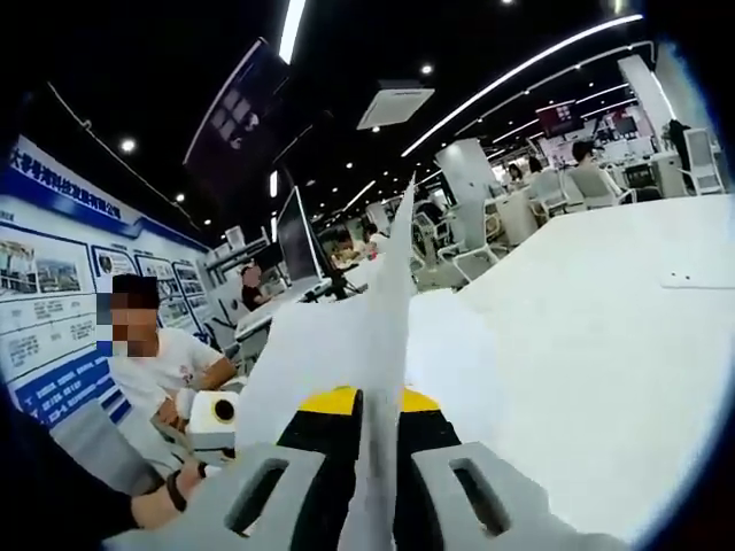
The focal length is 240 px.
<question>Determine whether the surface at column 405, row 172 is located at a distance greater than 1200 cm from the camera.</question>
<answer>No.</answer>
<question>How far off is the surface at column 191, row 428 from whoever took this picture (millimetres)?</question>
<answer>Around 154 mm.</answer>
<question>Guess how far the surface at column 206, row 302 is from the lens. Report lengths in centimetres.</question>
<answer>Around 348.6 cm.</answer>
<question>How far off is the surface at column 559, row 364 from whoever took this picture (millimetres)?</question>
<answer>Around 193 mm.</answer>
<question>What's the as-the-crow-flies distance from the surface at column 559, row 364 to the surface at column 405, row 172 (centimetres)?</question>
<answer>Around 531.6 cm.</answer>
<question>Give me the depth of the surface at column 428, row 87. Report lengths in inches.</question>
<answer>Around 94.4 in.</answer>
